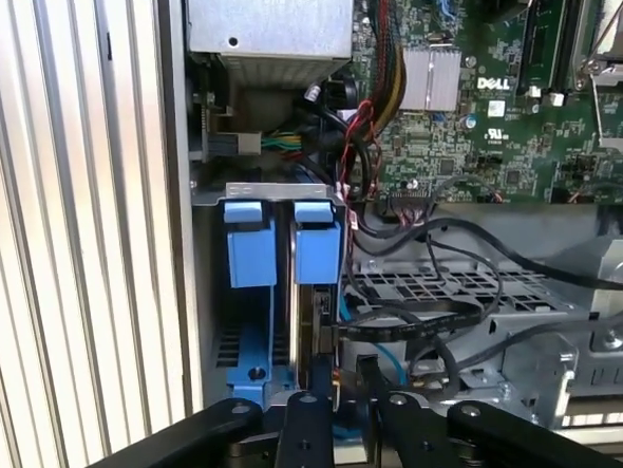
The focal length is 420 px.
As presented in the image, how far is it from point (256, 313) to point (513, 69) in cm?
26.9

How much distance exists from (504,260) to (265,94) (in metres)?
0.242

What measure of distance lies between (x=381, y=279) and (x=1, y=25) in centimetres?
32.8

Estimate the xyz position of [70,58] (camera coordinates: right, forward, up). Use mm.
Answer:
(-173, 299, 126)

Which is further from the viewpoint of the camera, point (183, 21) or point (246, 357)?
point (246, 357)

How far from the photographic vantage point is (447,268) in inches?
14.14

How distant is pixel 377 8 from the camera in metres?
0.232

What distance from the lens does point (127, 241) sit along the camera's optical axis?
0.336 m

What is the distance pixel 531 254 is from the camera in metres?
0.372

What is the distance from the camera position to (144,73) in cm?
31.1

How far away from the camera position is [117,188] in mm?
326

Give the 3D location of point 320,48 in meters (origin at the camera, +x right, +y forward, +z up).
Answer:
(0.003, 0.163, 0.072)

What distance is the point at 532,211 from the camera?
1.194ft

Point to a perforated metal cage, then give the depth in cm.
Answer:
(437,287), 32.3 cm

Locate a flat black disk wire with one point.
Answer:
[403, 331]

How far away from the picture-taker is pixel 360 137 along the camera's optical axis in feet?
0.802

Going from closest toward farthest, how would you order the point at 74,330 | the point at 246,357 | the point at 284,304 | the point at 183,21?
the point at 183,21 → the point at 284,304 → the point at 246,357 → the point at 74,330

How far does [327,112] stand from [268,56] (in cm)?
8.1

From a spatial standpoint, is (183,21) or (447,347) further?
(447,347)
